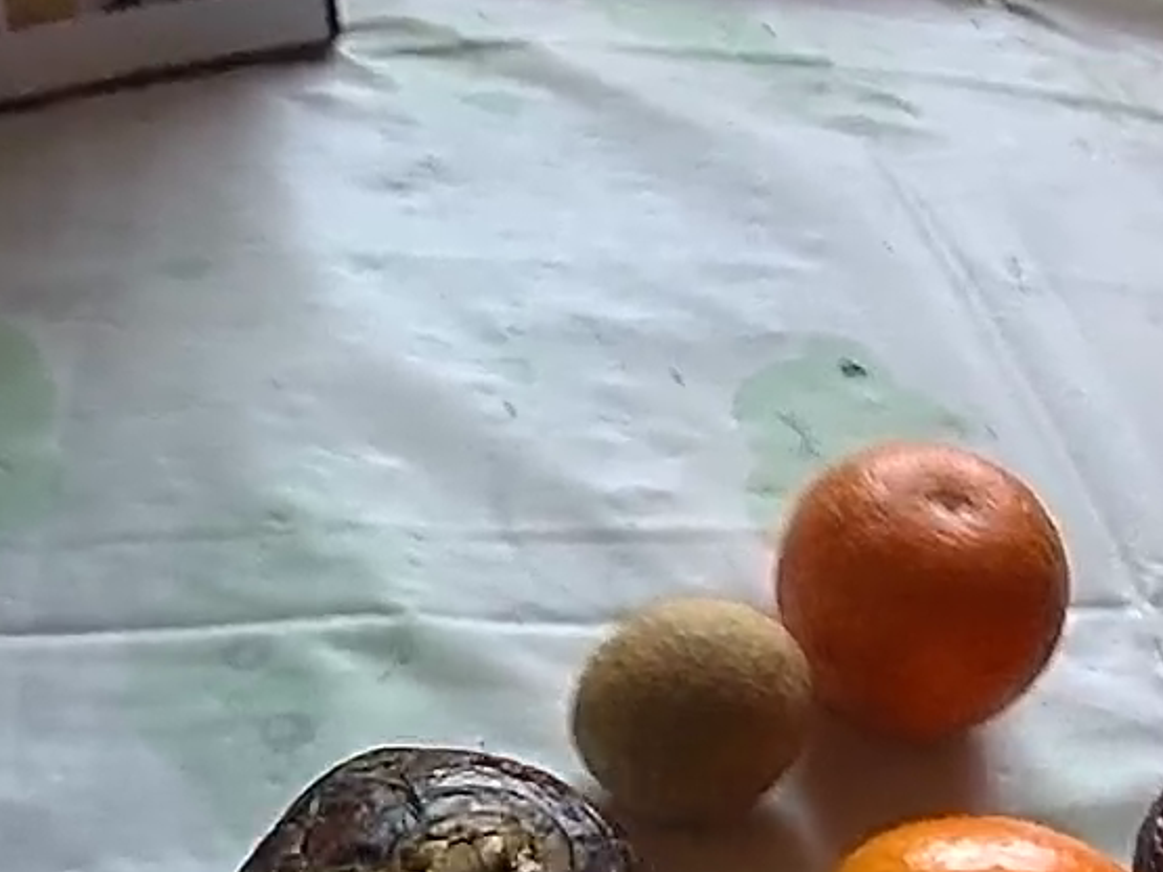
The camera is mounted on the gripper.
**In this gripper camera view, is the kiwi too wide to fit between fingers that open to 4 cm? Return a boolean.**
False

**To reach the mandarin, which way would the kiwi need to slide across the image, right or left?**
Right.

